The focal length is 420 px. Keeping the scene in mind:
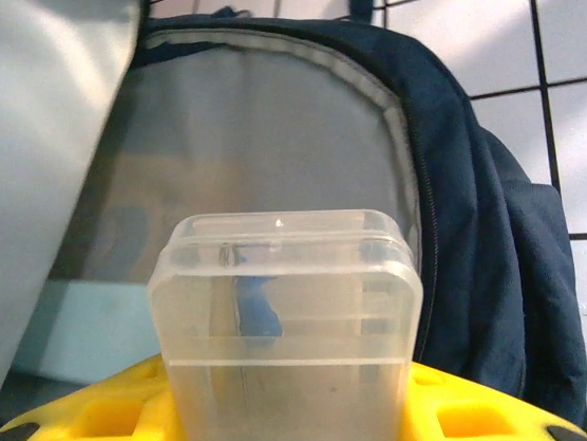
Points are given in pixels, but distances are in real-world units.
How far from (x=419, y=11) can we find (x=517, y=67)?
0.091m

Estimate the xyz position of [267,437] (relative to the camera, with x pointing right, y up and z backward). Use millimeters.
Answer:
(-5, -39, -74)

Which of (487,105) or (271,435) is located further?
(487,105)

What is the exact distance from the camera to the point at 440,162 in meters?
0.187

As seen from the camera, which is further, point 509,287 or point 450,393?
point 509,287

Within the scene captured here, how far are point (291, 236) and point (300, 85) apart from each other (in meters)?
0.189

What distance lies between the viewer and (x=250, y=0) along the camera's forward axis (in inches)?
16.17

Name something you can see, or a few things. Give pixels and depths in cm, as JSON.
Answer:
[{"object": "box", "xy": [283, 335], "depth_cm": 6.4}]

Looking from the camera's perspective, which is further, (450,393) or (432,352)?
(432,352)

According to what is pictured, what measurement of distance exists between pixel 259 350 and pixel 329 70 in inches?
7.56

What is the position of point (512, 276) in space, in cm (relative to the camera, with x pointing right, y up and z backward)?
(8.5, -2.2, -16.4)

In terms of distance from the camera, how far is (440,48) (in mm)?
309

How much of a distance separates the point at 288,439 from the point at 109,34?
9.22 inches

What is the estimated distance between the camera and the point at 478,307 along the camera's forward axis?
0.167 metres

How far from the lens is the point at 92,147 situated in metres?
0.242

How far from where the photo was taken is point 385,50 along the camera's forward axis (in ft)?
0.693

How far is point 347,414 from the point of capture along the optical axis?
74 millimetres

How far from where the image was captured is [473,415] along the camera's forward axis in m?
0.068
